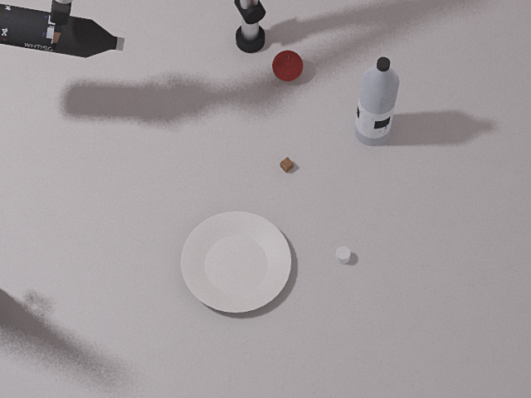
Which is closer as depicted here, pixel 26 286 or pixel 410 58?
pixel 26 286

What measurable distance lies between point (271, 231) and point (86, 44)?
0.616m

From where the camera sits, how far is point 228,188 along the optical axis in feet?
9.377

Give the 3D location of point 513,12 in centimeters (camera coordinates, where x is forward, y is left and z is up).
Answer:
(309.6, -65.7, 49.2)

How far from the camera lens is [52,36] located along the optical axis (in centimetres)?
260.0

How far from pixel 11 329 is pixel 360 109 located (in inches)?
38.11

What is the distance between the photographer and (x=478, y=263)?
2.772m

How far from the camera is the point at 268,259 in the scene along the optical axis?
276.8 cm

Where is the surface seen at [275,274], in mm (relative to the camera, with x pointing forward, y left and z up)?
(2744, -22, -178)

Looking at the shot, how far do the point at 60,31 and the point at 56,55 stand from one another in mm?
500

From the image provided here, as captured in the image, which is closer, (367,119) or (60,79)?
(367,119)

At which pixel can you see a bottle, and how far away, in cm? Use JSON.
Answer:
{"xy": [376, 103], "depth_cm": 273.1}

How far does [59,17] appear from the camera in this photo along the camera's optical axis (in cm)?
251.3

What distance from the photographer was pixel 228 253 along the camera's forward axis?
2776 mm

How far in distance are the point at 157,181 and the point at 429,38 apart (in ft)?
2.661

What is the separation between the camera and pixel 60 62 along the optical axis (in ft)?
9.906

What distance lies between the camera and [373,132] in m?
2.851

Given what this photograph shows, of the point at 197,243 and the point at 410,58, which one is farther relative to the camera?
the point at 410,58
